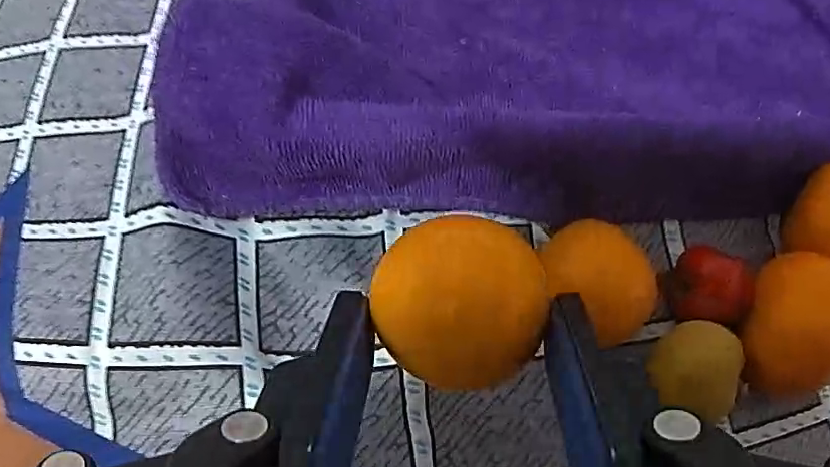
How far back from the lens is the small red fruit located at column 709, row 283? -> Close to 15.5 centimeters.
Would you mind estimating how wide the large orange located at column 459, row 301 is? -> That'd be about 3.2 centimeters.
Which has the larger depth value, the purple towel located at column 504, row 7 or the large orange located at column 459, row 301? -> My answer is the purple towel.
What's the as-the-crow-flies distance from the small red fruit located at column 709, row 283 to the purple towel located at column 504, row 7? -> Straight line: 12.4 centimeters.
